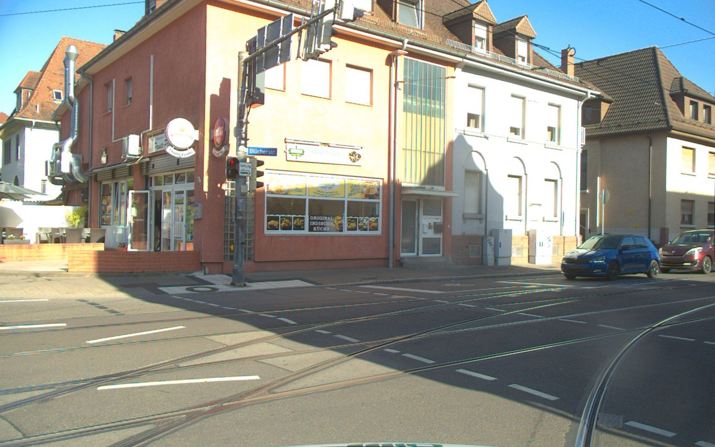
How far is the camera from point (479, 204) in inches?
950

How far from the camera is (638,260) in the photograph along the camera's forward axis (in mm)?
19582

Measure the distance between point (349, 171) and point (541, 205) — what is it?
37.6 ft

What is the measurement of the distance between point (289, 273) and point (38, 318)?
28.5 feet

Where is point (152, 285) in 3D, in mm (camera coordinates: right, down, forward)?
(-5176, 1539, 14780)

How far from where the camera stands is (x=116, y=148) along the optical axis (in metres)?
23.3

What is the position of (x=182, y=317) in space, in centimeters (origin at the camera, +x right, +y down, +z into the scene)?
(-295, 152, 982)

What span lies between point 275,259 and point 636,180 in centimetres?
2522

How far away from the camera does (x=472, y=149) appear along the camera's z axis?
23.5 m

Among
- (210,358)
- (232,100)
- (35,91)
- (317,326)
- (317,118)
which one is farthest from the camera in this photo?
(35,91)

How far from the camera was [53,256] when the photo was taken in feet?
64.1

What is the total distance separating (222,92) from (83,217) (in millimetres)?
12311

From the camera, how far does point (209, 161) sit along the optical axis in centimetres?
1670

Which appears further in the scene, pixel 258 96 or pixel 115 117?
pixel 115 117

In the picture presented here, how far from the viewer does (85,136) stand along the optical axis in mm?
26565

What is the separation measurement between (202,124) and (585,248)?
12.5 m

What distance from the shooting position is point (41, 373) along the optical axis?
19.9 feet

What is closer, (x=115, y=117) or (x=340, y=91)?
(x=340, y=91)

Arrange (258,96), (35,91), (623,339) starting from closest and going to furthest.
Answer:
(623,339), (258,96), (35,91)

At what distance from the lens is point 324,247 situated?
62.6 feet

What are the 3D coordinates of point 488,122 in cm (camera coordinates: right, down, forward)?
(498, -371, 2403)

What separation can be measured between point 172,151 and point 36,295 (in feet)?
16.8
